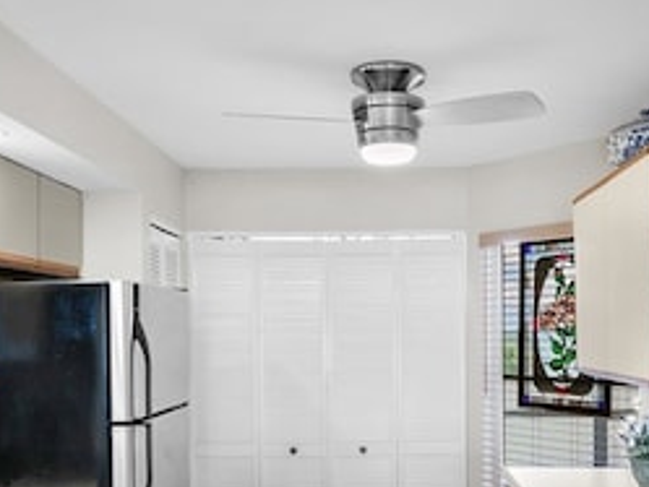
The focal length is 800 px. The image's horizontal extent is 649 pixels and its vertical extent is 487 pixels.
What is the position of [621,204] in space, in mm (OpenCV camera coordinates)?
(1062, -134, 2810)

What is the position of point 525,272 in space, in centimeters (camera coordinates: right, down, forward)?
(106, 16, 415)

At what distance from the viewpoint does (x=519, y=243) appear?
13.6ft

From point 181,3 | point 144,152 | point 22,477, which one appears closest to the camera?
point 181,3

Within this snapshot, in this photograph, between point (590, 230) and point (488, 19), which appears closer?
point (488, 19)

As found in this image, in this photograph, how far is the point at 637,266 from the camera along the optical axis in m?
2.63

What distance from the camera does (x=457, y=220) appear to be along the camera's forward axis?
443 centimetres

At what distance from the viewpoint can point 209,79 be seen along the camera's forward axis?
3.08m

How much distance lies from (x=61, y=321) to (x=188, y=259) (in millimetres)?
1508

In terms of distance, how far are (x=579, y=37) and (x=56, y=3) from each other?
159 cm

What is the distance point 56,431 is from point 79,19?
1456 mm

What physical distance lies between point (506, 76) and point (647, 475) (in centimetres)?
159

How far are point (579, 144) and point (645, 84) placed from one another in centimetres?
88

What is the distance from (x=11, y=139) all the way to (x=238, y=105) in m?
0.91

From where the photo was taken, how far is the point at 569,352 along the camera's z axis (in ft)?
12.9

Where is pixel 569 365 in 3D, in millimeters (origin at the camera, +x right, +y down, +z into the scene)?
(1248, 625, 3945)

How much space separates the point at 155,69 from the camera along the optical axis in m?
2.98

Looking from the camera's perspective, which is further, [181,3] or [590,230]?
[590,230]

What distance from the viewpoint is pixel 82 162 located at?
10.6ft

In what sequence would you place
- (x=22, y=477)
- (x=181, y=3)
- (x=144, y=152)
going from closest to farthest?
1. (x=181, y=3)
2. (x=22, y=477)
3. (x=144, y=152)

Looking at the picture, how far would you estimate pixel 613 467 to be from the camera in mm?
3694

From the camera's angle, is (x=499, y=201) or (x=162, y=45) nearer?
(x=162, y=45)

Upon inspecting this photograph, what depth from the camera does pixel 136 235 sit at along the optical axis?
377 cm
